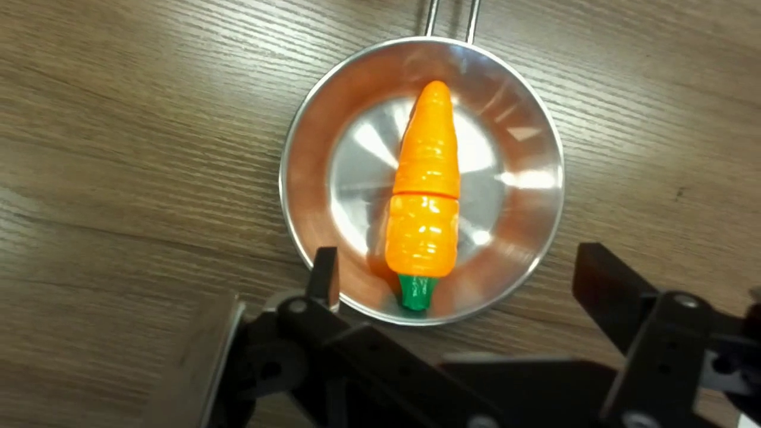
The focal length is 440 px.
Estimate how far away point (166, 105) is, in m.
0.226
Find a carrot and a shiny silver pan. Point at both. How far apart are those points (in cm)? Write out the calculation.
Carrot: pixel (424, 207), depth ≈ 20.3 cm
Shiny silver pan: pixel (352, 115), depth ≈ 22.6 cm
Gap in the image plane ≈ 5.9 cm
Depth gap = 22.6 − 20.3 = 2.3 cm
Straight-line distance = √(gap in the image plane² + depth gap²) = √(5.9² + 2.3²) = 6.3 cm
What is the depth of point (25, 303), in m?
0.223
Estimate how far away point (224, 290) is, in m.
0.232
